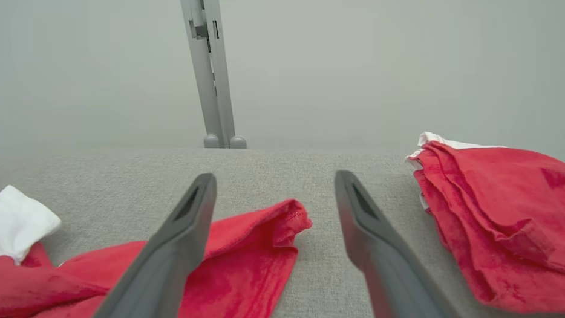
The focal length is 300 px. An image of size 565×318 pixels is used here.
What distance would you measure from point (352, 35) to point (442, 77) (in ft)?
0.663

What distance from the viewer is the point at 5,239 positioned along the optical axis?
0.708ft

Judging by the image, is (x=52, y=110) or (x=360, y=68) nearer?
(x=360, y=68)

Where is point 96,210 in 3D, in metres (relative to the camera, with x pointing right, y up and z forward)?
(-0.189, -0.052, 0.291)

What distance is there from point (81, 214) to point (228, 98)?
44.5 centimetres

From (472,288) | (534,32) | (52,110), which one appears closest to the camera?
(472,288)

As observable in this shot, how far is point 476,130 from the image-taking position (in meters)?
0.665

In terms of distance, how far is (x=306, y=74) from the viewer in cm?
63.1

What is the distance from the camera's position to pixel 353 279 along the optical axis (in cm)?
22.2

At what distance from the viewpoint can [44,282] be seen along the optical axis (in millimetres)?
152

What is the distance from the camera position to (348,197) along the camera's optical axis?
96 mm

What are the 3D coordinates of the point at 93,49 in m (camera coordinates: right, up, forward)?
(-0.431, 0.250, 0.649)

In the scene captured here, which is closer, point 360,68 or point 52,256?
point 52,256

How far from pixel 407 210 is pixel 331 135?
0.424m

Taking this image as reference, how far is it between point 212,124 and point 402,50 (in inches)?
17.54

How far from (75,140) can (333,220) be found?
80.1 cm

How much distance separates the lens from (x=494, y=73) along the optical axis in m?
0.602

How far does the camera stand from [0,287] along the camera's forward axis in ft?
0.492

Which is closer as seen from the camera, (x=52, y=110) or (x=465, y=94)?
(x=465, y=94)

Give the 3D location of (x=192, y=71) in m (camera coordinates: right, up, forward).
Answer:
(-0.203, 0.198, 0.659)

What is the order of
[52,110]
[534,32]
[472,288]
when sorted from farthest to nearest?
[52,110] → [534,32] → [472,288]

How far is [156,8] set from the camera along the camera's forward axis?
23.46 inches

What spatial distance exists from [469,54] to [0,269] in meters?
0.727
